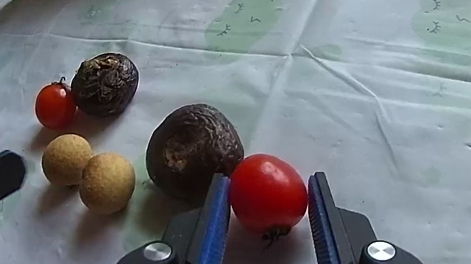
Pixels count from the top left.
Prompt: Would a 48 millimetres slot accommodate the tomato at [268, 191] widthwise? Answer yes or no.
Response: yes

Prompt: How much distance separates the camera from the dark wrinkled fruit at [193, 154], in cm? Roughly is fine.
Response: about 13 centimetres

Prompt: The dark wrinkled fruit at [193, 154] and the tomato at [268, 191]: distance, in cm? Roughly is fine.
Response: about 4 centimetres

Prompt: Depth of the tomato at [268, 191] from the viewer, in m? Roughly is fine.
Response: about 0.11 metres

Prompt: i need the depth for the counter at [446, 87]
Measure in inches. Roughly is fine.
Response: about 6 inches

